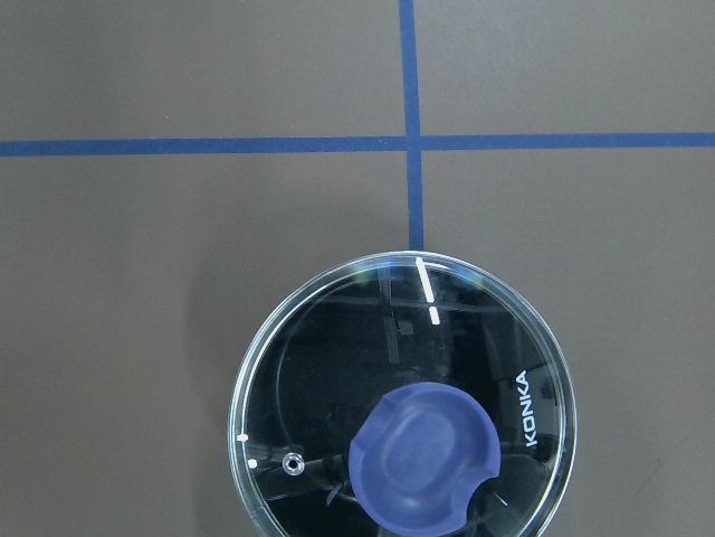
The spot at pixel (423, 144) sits 35.2cm from the camera.
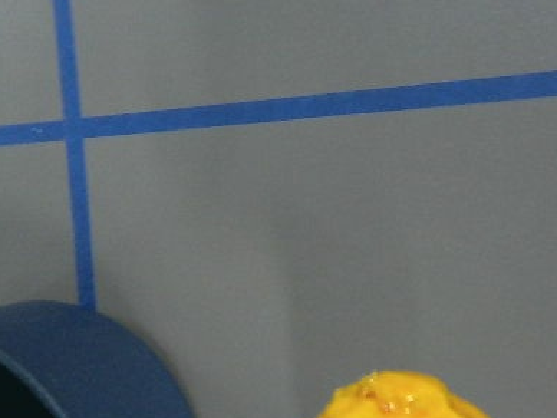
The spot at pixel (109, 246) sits 33.5cm from the camera.
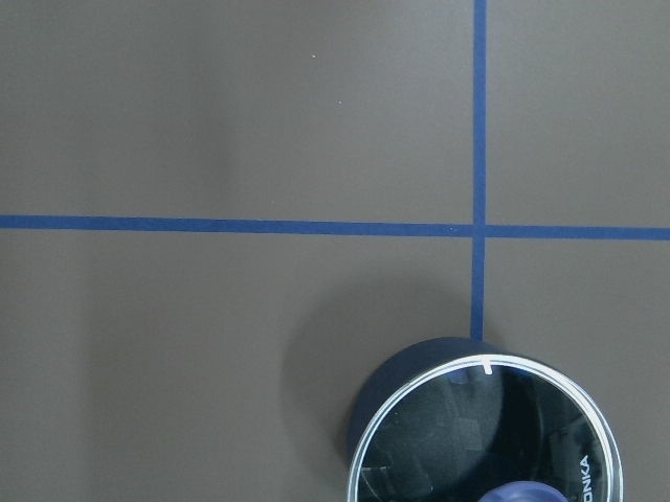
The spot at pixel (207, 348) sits 37.6cm from the camera.
